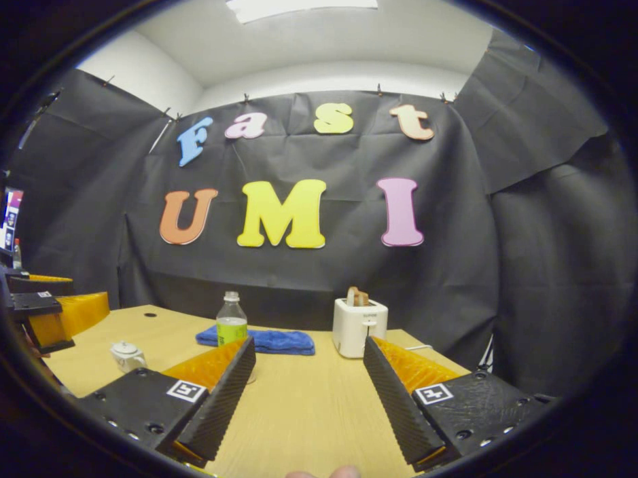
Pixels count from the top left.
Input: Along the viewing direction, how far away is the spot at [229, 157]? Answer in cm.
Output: Around 101.3 cm.
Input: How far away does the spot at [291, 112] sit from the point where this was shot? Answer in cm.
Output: Around 107.2 cm.
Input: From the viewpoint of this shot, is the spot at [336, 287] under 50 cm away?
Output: No.
